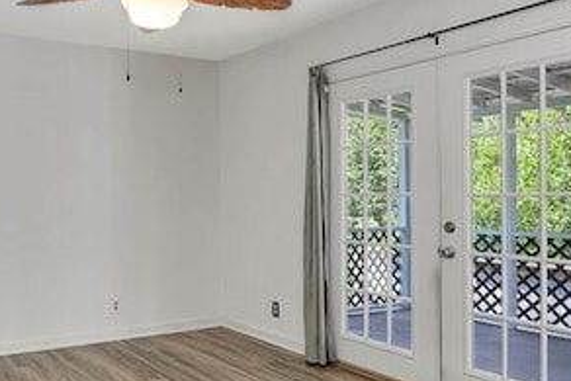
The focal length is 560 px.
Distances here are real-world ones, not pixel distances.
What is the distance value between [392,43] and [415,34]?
164mm

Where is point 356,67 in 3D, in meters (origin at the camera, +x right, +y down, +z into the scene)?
(0.45, -0.84, 4.28)

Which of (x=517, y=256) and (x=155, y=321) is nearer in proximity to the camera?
(x=517, y=256)

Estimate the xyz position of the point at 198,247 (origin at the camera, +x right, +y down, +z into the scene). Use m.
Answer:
(-0.85, 0.55, 5.39)

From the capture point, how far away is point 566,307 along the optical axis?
10.7 ft

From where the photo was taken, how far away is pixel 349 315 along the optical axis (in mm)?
4370

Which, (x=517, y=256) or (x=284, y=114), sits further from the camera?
(x=284, y=114)

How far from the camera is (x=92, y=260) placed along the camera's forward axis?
4.64m

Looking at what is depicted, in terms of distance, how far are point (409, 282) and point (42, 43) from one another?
3344mm

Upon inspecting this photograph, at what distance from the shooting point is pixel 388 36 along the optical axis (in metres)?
4.09

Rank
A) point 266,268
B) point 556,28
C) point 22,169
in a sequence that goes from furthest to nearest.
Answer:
point 266,268 → point 22,169 → point 556,28

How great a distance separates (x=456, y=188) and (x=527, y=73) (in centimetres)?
70

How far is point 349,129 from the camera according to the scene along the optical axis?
174 inches

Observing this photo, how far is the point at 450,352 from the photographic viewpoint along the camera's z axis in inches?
145

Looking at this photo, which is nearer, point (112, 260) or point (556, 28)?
point (556, 28)

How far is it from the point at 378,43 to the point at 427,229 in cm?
129

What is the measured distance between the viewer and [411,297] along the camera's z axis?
3943 millimetres

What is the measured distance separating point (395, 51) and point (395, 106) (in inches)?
13.7

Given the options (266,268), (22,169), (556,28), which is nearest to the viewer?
(556,28)

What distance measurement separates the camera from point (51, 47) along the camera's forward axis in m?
4.47

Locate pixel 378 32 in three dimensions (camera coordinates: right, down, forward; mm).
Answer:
(565, -1041, 4150)

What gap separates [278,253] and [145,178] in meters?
1.37

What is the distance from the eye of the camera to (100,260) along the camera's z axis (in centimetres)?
469
